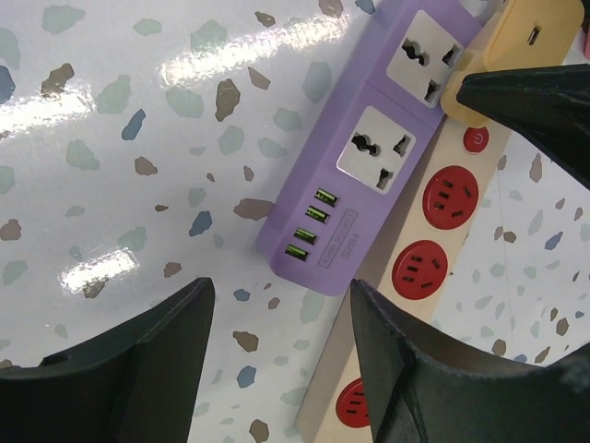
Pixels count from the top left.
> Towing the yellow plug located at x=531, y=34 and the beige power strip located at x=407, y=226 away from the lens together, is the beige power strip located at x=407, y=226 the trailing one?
No.
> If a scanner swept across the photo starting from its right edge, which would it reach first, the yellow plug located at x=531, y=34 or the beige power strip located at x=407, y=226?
The yellow plug.
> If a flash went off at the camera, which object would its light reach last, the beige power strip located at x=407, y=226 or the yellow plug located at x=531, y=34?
The beige power strip.
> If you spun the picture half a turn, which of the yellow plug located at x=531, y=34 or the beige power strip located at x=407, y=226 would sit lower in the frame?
The yellow plug.
